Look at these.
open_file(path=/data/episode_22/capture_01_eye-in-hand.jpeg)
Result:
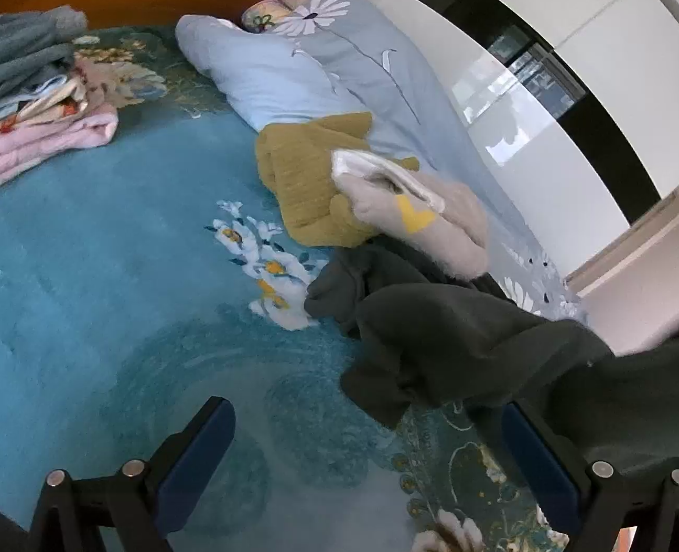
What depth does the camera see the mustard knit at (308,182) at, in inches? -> 15.8
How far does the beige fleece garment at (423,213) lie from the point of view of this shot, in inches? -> 13.5
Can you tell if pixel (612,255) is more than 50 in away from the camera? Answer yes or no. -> Yes.
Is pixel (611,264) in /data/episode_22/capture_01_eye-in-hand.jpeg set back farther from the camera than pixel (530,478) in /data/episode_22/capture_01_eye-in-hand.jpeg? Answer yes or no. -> Yes.
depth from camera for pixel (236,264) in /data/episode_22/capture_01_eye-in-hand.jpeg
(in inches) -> 13.6
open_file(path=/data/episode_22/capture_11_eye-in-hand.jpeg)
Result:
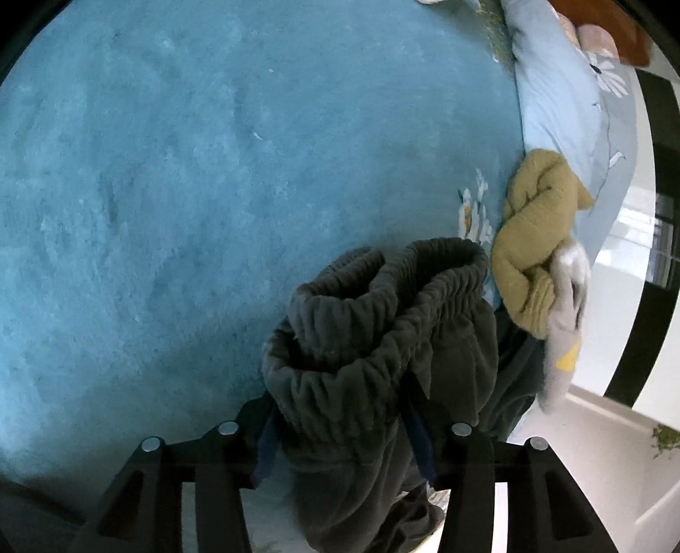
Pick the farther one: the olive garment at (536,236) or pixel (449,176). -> olive garment at (536,236)
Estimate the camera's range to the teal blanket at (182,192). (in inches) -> 3.6
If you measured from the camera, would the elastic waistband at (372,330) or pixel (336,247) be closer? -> elastic waistband at (372,330)
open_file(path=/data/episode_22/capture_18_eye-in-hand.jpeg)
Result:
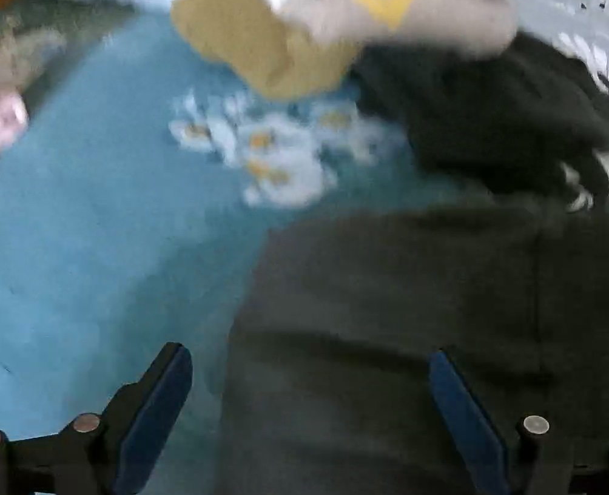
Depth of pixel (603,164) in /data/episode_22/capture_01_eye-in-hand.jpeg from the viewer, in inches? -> 52.4
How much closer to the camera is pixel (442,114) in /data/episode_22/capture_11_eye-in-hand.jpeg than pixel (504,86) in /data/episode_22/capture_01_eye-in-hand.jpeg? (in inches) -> 43.9
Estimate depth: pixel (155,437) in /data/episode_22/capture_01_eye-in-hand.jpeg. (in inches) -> 7.5
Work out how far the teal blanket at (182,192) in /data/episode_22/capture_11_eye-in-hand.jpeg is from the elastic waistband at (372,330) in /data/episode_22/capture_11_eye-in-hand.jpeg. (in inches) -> 3.7
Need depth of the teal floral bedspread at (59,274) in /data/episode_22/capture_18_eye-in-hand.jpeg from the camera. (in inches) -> 10.1
